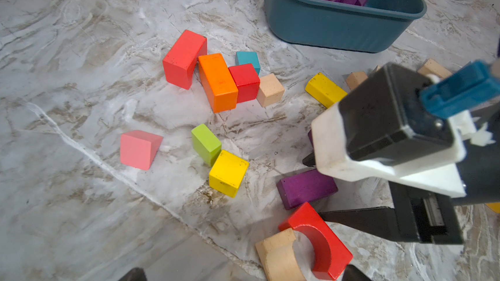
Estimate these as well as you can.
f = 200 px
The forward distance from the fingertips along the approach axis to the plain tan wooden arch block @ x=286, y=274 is 4.9 centimeters.
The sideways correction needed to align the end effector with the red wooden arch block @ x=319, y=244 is 6.9 centimeters to the right.
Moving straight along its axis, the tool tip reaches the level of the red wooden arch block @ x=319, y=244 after 6.9 centimeters.
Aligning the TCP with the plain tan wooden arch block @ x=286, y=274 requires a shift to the right.
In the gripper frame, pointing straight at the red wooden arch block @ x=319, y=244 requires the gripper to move down.
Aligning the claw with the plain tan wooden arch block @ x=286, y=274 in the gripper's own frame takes 3.6 centimeters to the right and 6.7 centimeters down.
